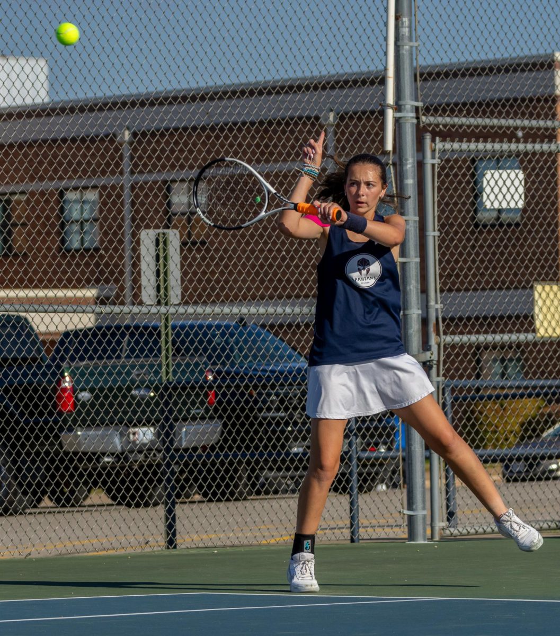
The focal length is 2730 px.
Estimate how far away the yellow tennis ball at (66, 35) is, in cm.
1611.6
